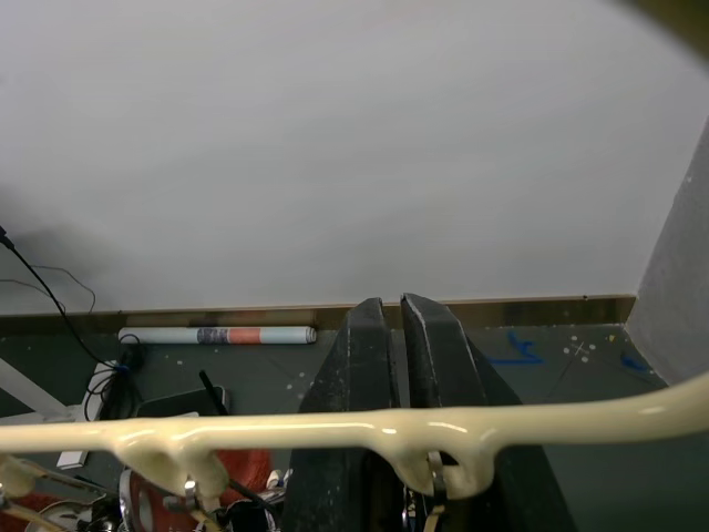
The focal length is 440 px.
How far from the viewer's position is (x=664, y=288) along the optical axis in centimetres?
88.5

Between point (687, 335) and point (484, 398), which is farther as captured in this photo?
point (687, 335)

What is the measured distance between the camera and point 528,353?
0.981 meters

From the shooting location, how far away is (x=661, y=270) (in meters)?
0.885

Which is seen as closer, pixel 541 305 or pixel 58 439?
pixel 58 439

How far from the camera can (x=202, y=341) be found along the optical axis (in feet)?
3.777

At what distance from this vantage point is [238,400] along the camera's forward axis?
1027 mm

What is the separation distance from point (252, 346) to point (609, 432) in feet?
3.712

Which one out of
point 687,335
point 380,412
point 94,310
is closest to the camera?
point 380,412

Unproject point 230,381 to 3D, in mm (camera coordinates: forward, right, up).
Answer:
(1069, -307, -293)

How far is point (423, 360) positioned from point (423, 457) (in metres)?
0.015

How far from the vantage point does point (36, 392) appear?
0.982 meters

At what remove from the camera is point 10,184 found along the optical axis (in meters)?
0.929

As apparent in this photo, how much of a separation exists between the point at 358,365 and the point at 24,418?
1405 millimetres

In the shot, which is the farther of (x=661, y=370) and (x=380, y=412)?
(x=661, y=370)

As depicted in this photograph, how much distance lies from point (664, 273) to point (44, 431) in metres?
1.060

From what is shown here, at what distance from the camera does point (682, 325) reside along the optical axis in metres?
0.847

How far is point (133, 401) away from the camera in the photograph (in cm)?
107.4

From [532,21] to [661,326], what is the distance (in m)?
0.667

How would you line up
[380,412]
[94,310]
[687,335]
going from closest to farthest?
[380,412], [687,335], [94,310]

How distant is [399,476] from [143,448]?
0.123 ft

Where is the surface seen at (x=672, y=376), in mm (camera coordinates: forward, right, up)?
(878, 650, -231)

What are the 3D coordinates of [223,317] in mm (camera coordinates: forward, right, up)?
(1164, -355, -146)
